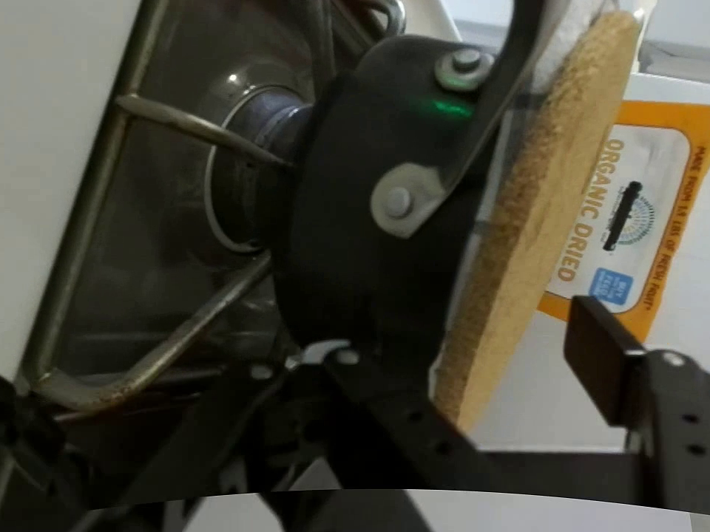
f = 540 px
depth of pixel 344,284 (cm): 20.5
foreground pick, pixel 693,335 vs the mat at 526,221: mat at 526,221
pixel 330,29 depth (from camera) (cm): 26.1
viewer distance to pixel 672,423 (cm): 9.1
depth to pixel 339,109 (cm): 20.4
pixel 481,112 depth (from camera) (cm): 16.0
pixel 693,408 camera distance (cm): 9.5
